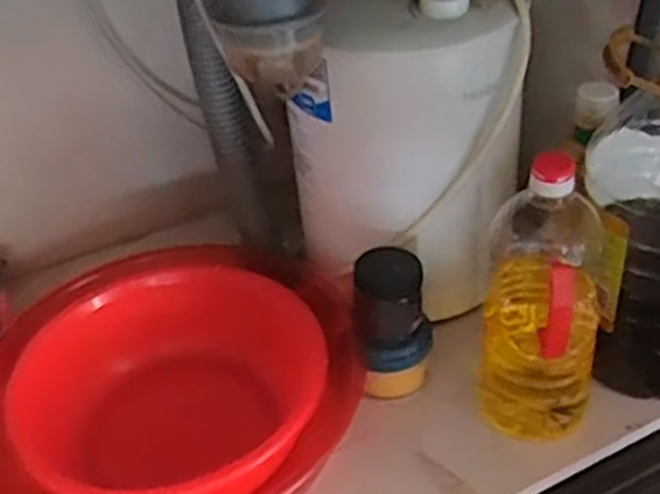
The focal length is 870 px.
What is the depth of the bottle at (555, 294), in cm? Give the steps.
Endpoints: (565, 152), (537, 440)
True span ≈ 25.3 cm
Apparent span = sqrt((565 - 537)^2 + (440 - 152)^2) = 289 px
Depth = focal length * true span / apparent span = 870 * 25.3 / 289 = 76.2 cm
